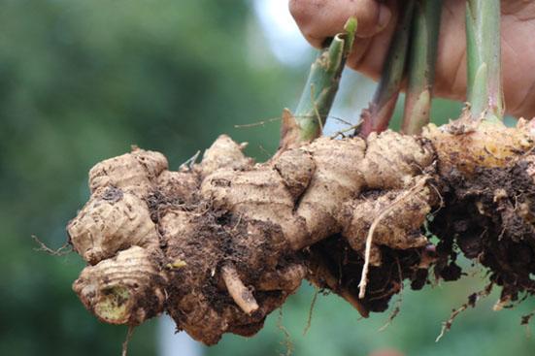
What would the green stem located at (321, 87) measure tip to tip? Tell me briefly.
Looks like 2.4 inches.
Quick check: width of the green stem located at (321, 87)? Tell me briefly.
The green stem located at (321, 87): about 0.5 inches.
Determine the length of the thin root located at (372, 235). Answer in a sentence.
My estimate is 2.0 inches.
Not the pixel distance, the real one: how far is the green stem located at (321, 87) from the fresh ginger root located at (334, 214)? Answer in a sentence.
My estimate is 2.9 inches.
